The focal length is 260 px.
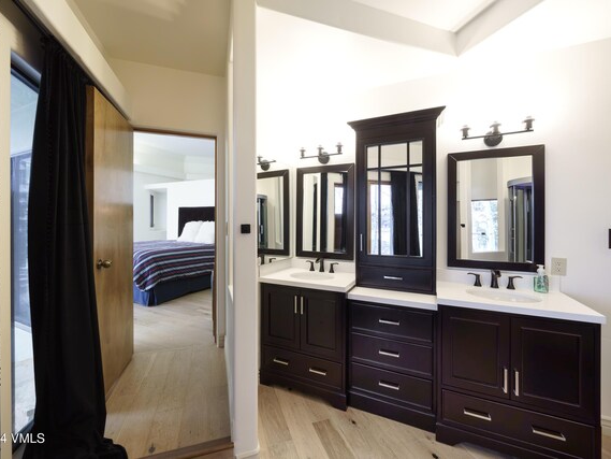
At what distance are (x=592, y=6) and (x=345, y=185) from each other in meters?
1.78

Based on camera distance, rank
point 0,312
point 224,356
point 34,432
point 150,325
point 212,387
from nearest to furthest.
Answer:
1. point 0,312
2. point 34,432
3. point 212,387
4. point 224,356
5. point 150,325

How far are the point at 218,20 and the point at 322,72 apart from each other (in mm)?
854

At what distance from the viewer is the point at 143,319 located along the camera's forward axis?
3.48m

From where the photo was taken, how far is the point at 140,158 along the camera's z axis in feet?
20.3

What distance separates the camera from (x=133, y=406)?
1884mm

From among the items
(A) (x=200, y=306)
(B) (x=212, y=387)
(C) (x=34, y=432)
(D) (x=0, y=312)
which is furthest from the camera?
(A) (x=200, y=306)

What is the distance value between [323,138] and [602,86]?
6.43ft

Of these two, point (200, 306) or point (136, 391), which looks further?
point (200, 306)

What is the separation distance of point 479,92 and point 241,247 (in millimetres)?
2135

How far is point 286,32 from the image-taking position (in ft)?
5.71

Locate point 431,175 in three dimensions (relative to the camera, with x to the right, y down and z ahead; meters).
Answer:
(0.90, -0.38, 1.84)

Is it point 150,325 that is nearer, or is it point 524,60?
point 524,60

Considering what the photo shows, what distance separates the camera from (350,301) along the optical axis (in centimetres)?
189

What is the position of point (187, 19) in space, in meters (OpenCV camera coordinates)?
(-0.87, -1.55, 1.95)

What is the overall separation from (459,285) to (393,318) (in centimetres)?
66

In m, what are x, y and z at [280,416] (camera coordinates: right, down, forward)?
(-0.17, 1.29, 1.79)

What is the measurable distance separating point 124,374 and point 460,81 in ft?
12.1

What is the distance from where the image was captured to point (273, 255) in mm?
2500

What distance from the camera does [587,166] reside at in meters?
1.68

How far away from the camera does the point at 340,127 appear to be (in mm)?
2471

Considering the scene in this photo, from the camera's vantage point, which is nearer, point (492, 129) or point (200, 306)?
point (492, 129)

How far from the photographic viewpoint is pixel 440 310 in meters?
1.63
